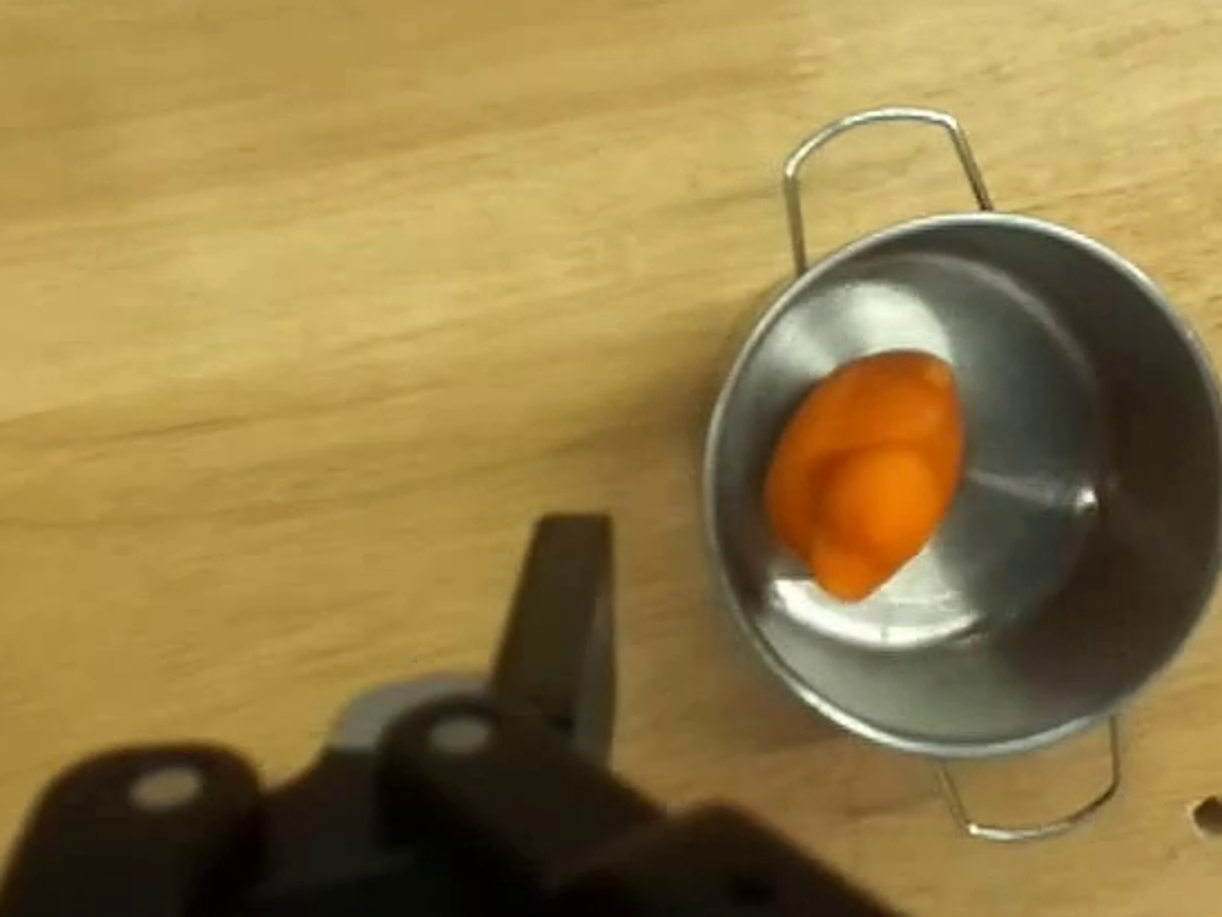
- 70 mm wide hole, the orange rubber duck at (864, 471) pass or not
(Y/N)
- Y.
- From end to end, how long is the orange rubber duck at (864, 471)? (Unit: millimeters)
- 48 mm.
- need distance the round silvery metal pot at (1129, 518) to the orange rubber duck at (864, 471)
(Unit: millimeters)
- 66 mm.
